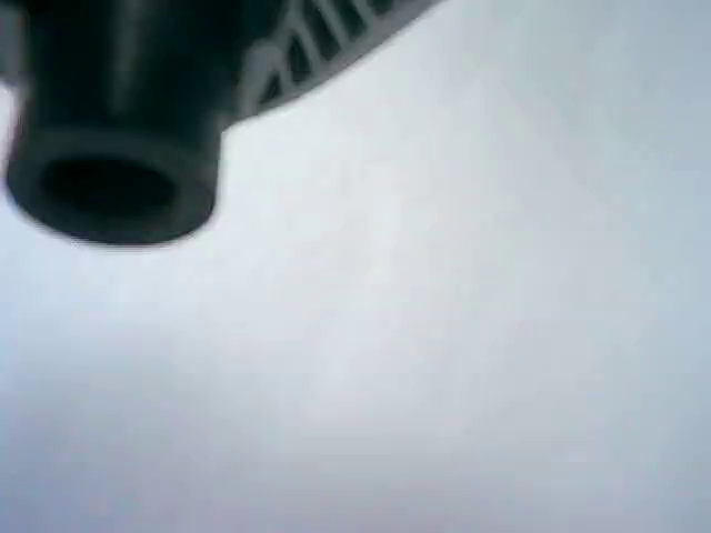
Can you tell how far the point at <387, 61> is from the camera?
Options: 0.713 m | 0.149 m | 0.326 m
0.149 m
